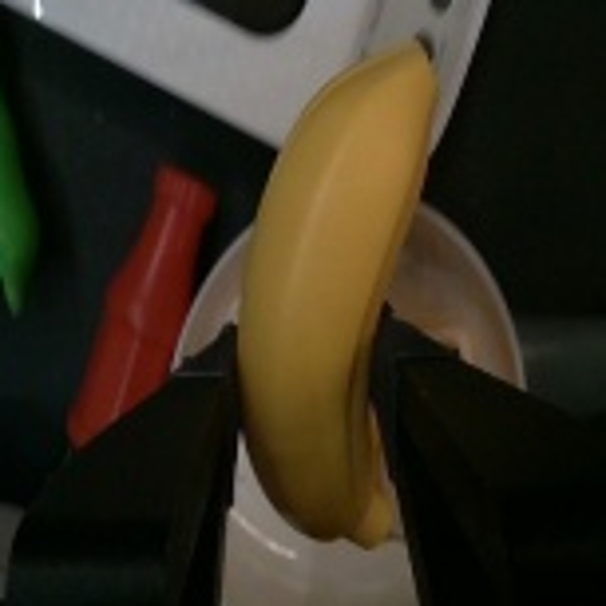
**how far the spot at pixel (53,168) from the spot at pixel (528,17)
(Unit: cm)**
20.6 cm.

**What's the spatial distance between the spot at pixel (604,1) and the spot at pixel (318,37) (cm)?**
12.8 cm.

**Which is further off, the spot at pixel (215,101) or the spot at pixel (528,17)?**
The spot at pixel (528,17).

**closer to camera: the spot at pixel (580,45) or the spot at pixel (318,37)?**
The spot at pixel (318,37).

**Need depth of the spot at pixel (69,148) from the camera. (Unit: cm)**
25.9 cm.

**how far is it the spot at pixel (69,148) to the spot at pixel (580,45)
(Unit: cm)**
21.8 cm.

